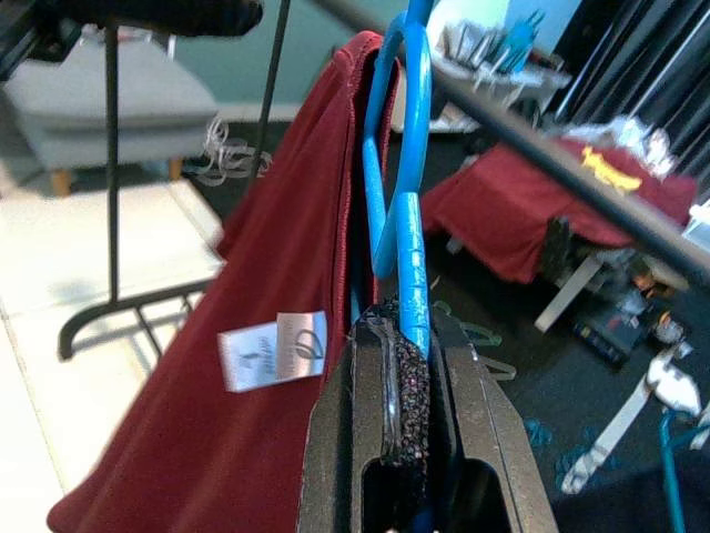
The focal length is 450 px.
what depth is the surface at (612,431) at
1.281 meters
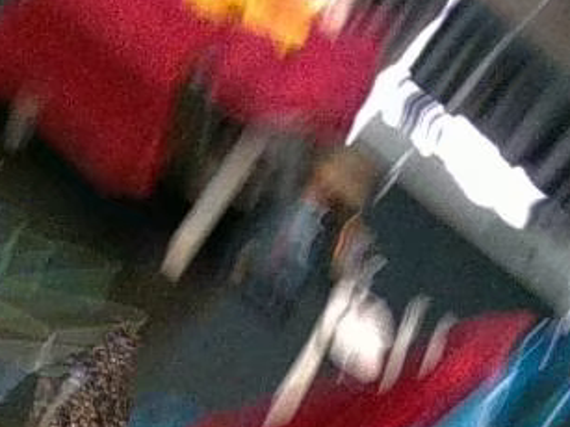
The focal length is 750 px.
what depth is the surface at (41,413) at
0.083 meters
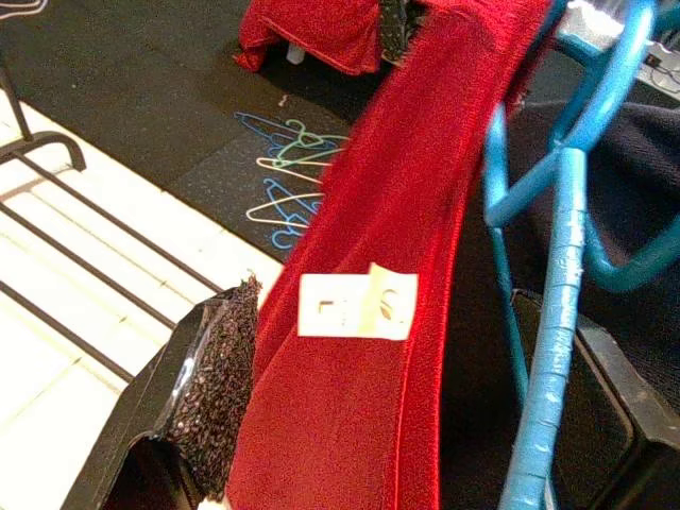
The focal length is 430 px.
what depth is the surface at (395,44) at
1.083 meters
